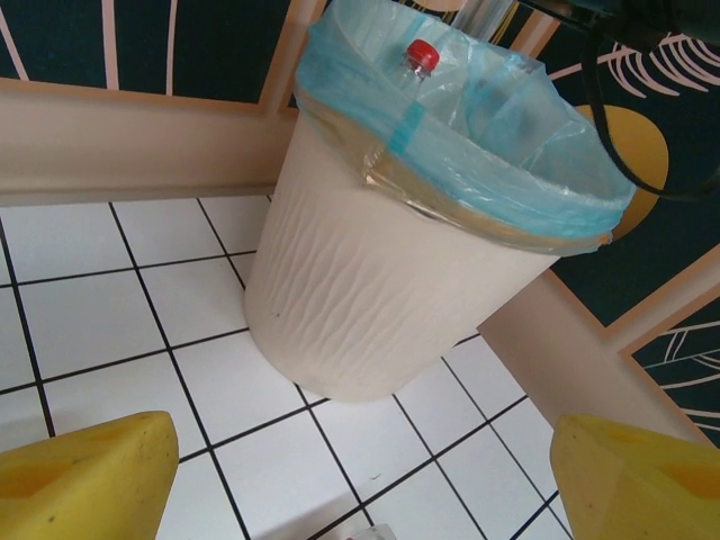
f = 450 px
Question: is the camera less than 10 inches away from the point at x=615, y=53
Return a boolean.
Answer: False

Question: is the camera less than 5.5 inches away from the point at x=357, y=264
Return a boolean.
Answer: False

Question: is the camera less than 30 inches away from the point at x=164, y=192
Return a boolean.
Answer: True

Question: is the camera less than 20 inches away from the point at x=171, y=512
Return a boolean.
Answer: True

